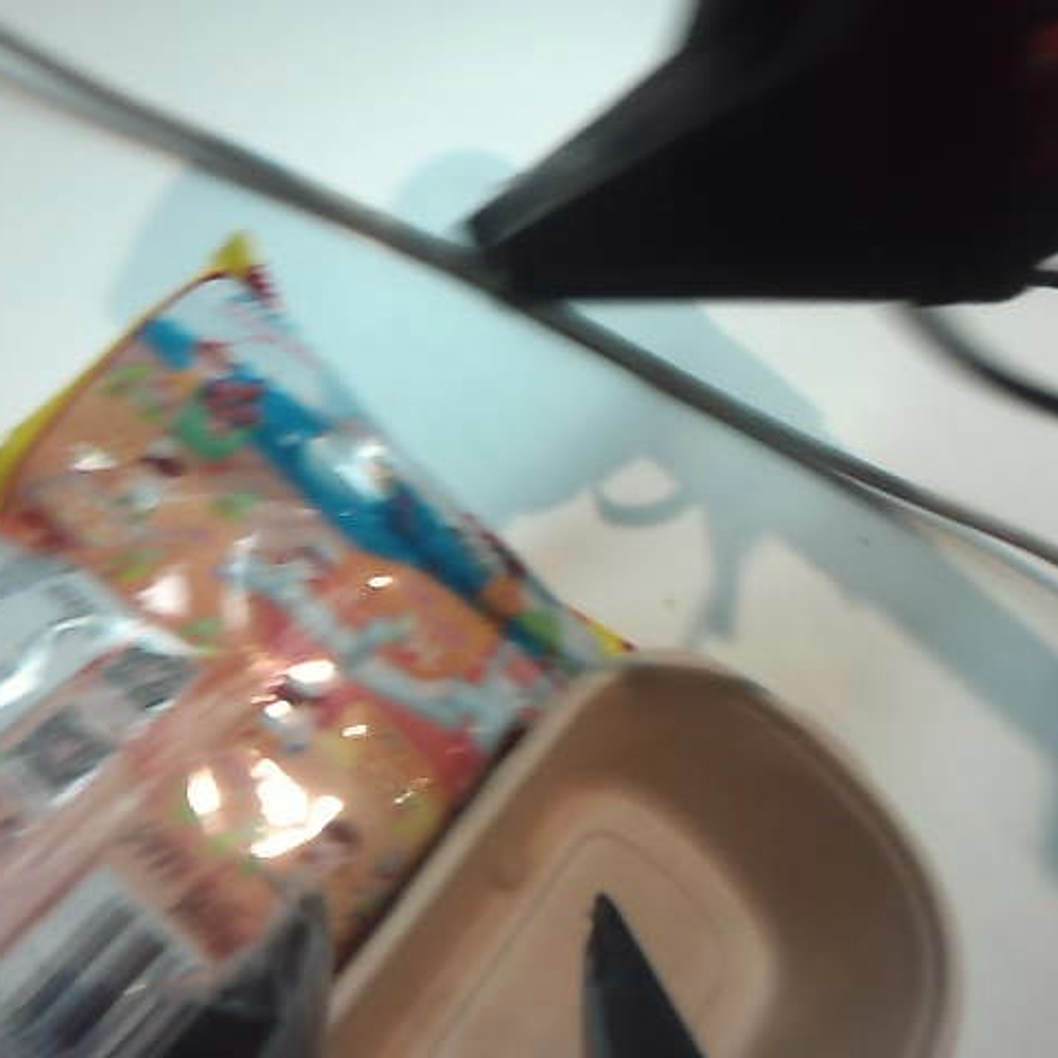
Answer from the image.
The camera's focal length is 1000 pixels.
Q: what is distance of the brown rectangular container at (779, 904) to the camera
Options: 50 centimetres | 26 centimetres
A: 26 centimetres
